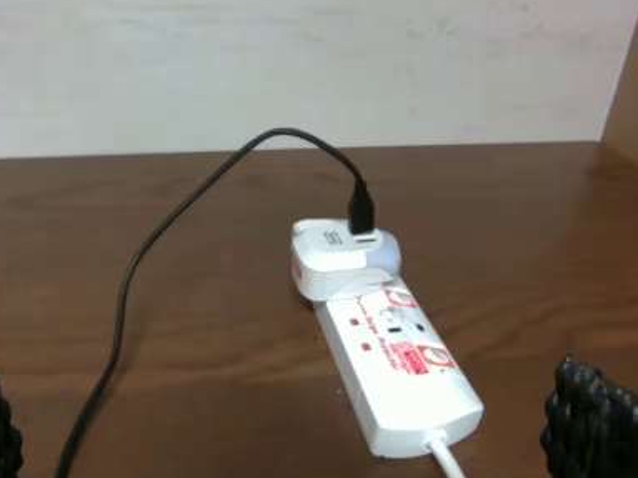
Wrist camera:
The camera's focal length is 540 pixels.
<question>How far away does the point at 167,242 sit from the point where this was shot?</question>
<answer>Roughly 441 mm.</answer>
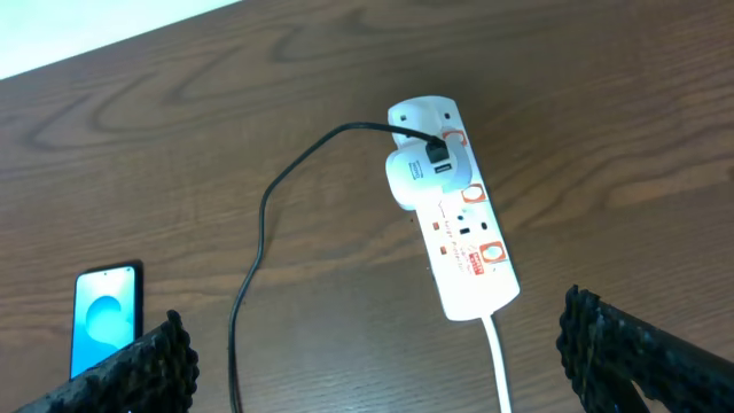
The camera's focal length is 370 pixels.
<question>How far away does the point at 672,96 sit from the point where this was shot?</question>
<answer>Roughly 345 mm.</answer>
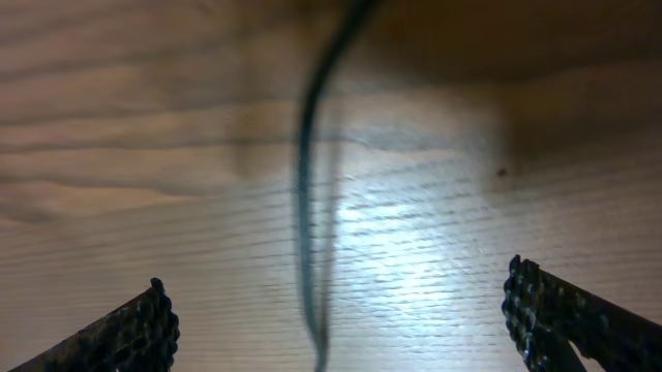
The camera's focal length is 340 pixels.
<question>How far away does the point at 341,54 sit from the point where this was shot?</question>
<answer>Roughly 101 mm.</answer>
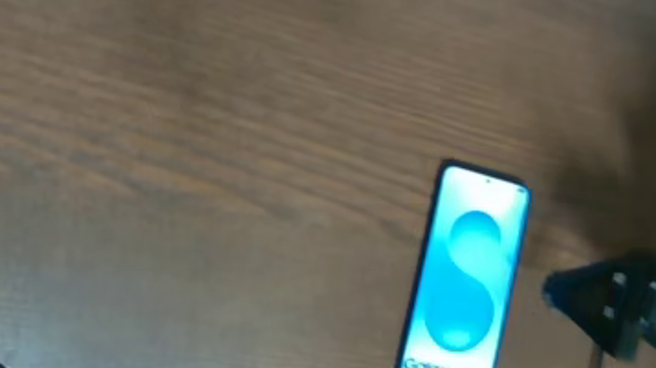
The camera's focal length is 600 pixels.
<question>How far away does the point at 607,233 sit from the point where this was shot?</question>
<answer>Roughly 493 mm.</answer>
